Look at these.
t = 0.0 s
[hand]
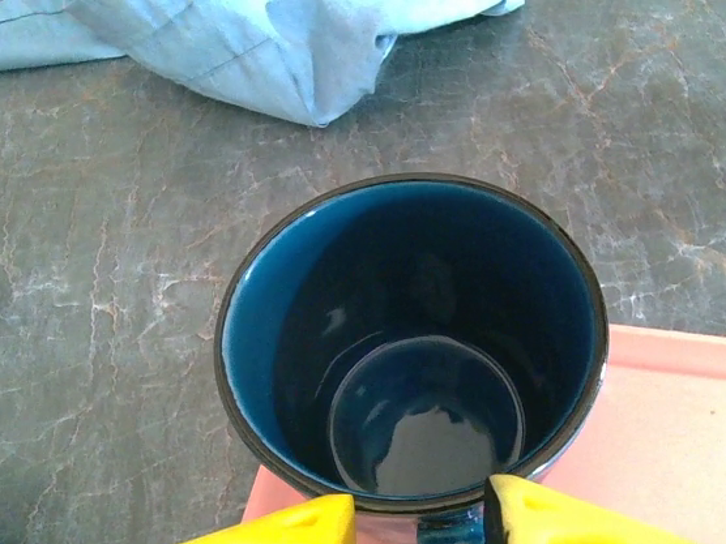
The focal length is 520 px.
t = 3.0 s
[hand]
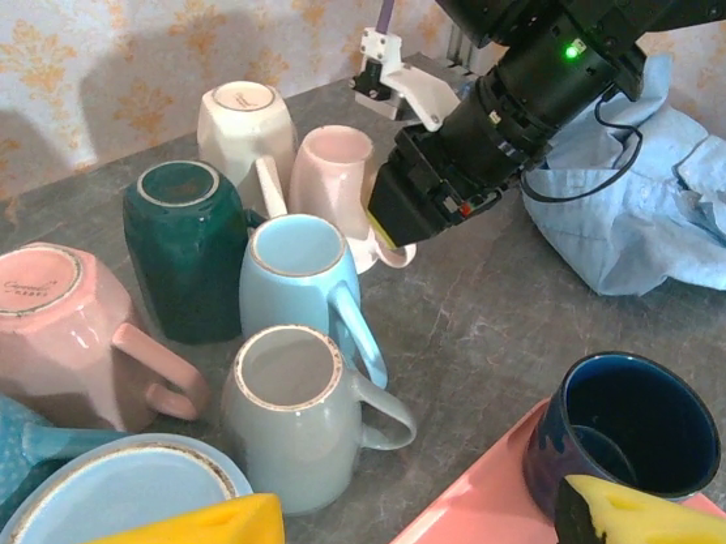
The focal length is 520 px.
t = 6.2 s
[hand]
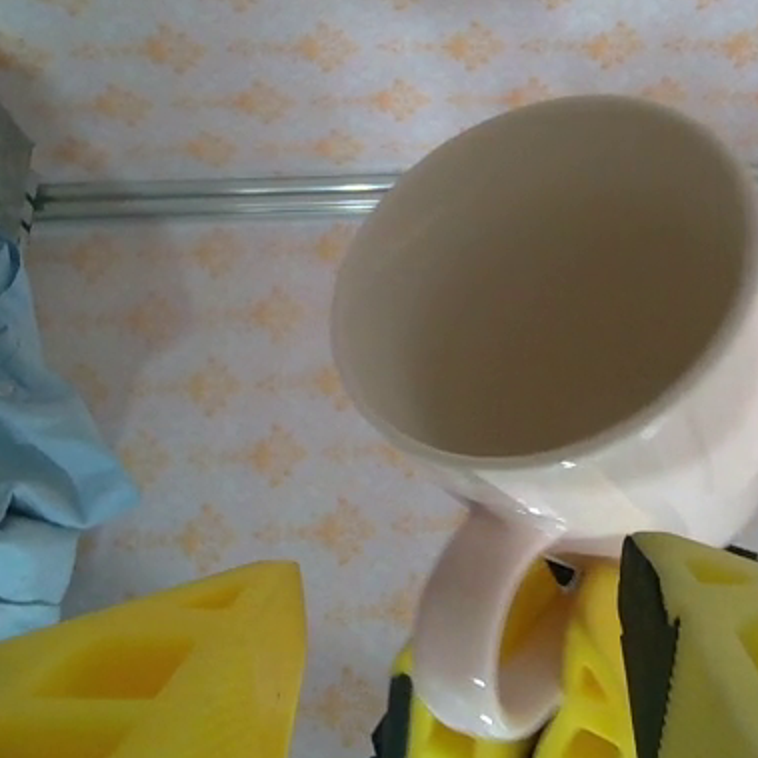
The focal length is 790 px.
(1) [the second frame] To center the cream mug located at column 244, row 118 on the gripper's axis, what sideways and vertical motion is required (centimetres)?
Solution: 13.0 cm left, 3.8 cm up
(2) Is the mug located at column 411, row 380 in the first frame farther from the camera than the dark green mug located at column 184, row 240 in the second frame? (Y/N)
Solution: N
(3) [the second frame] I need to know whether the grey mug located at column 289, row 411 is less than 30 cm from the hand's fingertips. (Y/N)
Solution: Y
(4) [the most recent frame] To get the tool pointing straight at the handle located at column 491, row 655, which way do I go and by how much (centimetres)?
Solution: 0.6 cm right, 5.1 cm down
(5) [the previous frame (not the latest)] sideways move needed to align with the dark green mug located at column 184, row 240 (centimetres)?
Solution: 14.1 cm left
